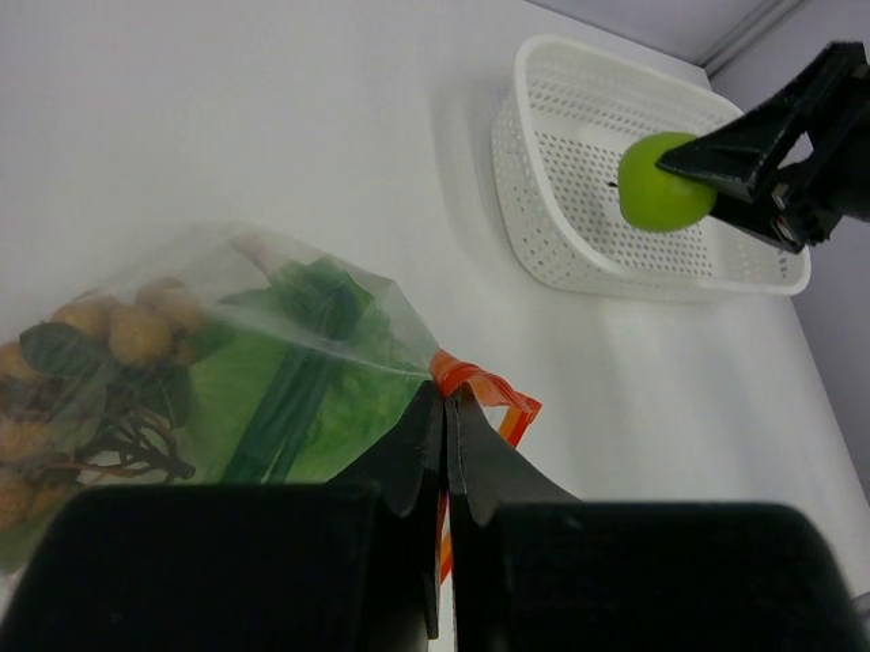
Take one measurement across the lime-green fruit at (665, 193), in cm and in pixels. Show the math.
Real size ≈ 7.4 cm
Opposite edges: (645, 139), (678, 228)
Apparent size = √((678 − 645)² + (228 − 139)²) = 95 px
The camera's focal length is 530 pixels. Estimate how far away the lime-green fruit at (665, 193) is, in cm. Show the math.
Depth = focal length × real size / apparent size = 530 × 7.4 / 95 = 41.3 cm
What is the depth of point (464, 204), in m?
0.465
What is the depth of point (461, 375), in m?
0.137
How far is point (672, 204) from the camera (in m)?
0.397
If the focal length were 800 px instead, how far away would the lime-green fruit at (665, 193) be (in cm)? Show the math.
Depth = focal length × real size / apparent size = 800 × 7.4 / 95 = 62.3 cm
